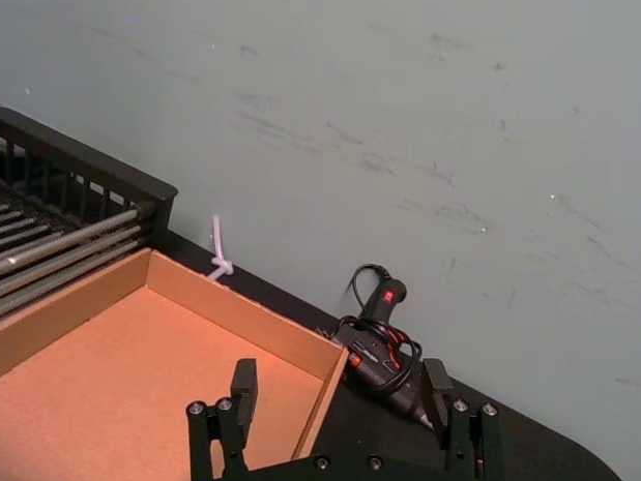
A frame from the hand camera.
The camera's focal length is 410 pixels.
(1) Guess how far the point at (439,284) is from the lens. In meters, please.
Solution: 0.41 meters
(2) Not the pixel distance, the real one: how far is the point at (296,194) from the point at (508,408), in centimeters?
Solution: 31 centimeters
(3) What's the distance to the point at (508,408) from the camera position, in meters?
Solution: 0.41 meters
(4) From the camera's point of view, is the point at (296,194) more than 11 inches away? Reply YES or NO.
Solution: YES
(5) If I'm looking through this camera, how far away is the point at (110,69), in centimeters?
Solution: 46 centimeters
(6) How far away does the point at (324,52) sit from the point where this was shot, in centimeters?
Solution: 37 centimeters
